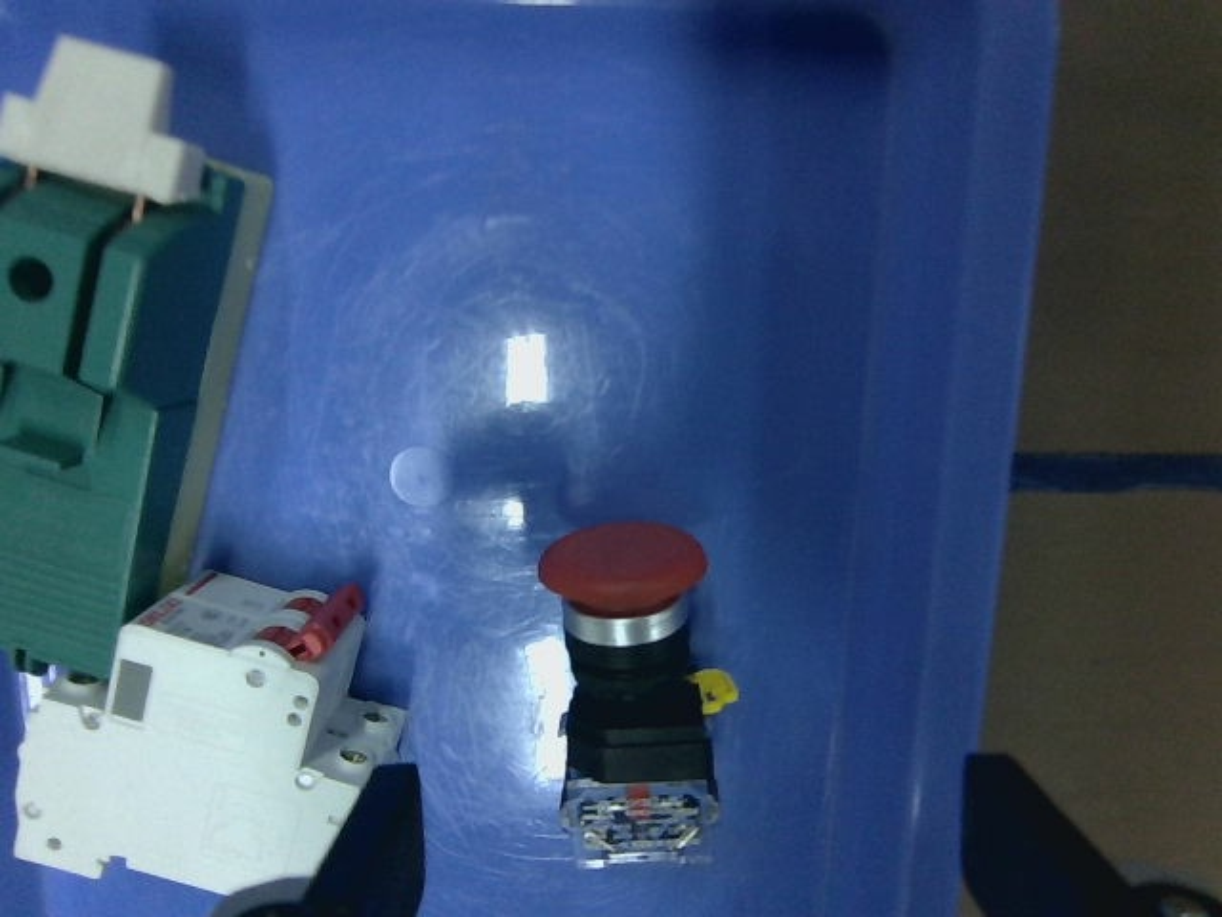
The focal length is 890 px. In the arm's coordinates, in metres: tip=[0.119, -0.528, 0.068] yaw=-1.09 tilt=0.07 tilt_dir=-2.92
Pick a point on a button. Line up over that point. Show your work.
Button: at (627, 688)
Spot straight below the gripper: (675, 678)
Offset right in the picture ~ -0.011 m
Offset up in the picture ~ -0.001 m
Picture right, in the arm's axes = (cos(yaw), sin(yaw)) = (cos(-1.09), sin(-1.09)) = (0.462, -0.887)
Picture up, in the arm's axes = (-sin(yaw), cos(yaw)) = (0.887, 0.462)
Move = offset right * picture right + offset up * picture up = -0.011 * (0.462, -0.887) + (-0.001) * (0.887, 0.462) = (-0.006, 0.009) m
New position = tip + move = (0.119, -0.528) + (-0.006, 0.009) = (0.113, -0.519) m
Distance to move = sqrt((-0.006)**2 + 0.009**2) = 0.011 m
Lined up before moving (within 0.02 m)? 0.011 < 0.02, so yes
